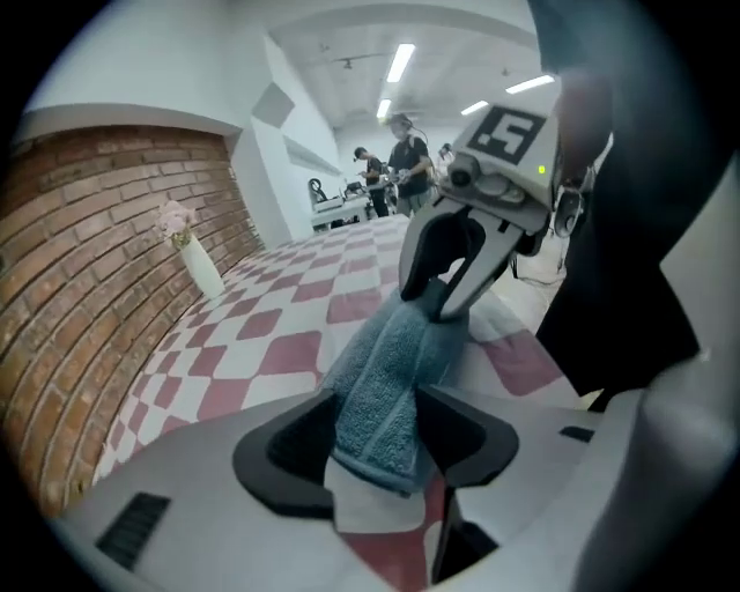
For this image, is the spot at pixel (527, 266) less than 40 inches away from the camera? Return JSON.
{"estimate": false}
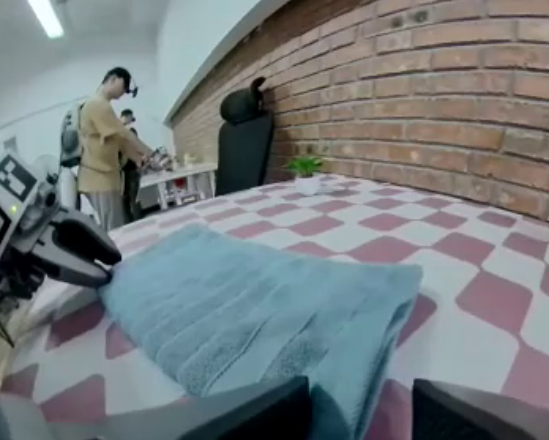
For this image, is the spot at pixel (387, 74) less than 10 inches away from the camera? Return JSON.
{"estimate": false}
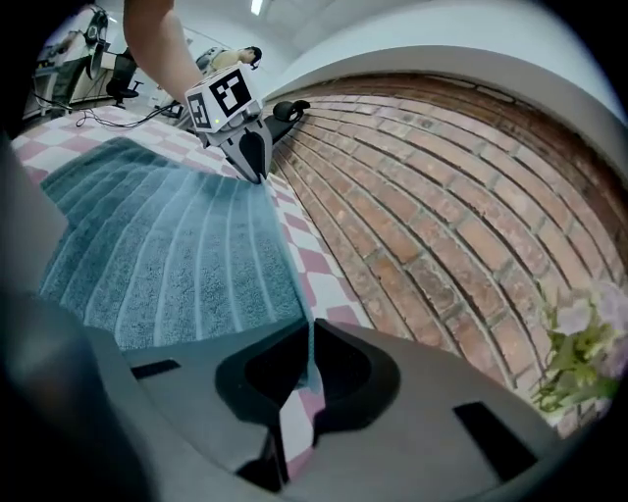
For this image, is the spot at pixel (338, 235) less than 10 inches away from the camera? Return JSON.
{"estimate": false}
